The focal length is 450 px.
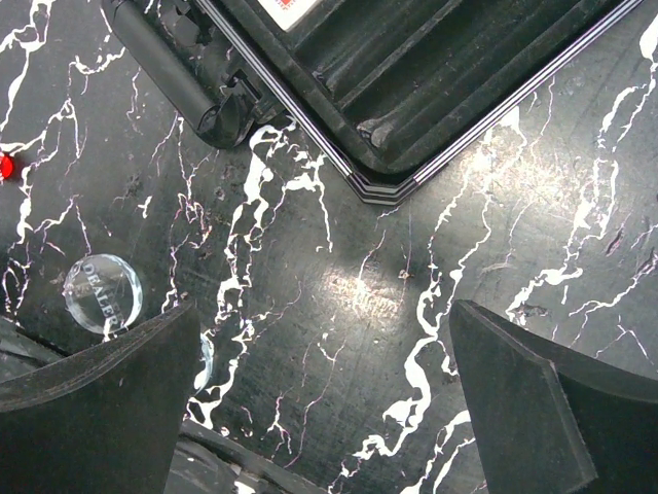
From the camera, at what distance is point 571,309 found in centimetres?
26.2

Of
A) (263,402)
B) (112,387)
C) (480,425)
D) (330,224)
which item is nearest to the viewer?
(112,387)

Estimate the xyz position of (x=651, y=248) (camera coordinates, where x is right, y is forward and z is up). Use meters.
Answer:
(0.183, 0.250, -0.001)

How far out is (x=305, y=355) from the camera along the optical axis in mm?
300

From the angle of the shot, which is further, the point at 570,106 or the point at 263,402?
the point at 263,402

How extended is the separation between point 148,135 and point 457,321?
25.2 centimetres

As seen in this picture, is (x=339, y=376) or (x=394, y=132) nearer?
(x=394, y=132)

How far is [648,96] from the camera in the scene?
0.242 metres

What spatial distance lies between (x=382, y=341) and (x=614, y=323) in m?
0.137

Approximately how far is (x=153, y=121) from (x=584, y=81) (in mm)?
268

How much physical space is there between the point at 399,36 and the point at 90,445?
24.1 centimetres

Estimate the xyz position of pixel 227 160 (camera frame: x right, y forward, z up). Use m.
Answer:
(-0.067, 0.295, 0.057)

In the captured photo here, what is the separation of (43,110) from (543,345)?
1.170 ft

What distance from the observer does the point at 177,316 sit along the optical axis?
0.127 metres

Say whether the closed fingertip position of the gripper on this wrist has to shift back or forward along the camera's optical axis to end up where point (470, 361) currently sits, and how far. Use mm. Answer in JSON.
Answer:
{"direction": "back", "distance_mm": 22}

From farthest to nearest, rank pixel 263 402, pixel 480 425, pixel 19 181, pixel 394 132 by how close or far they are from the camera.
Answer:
pixel 19 181 → pixel 263 402 → pixel 394 132 → pixel 480 425

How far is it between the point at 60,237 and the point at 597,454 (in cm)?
35.8

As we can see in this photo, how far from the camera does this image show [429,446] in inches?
11.38

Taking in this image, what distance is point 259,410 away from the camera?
0.311 m

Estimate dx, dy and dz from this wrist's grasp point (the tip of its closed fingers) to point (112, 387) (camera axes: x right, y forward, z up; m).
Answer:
(-0.042, -0.061, -0.007)

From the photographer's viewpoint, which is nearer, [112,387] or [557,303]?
[112,387]

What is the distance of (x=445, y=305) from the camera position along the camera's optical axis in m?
0.277

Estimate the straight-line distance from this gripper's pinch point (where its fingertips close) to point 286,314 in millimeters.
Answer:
155

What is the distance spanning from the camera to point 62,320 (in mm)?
338

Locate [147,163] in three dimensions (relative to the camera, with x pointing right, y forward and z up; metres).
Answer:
(-0.125, 0.308, 0.058)

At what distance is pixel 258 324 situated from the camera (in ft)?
0.998

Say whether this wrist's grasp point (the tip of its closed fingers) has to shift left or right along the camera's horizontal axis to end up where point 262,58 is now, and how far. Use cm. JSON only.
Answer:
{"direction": "left", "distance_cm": 3.4}
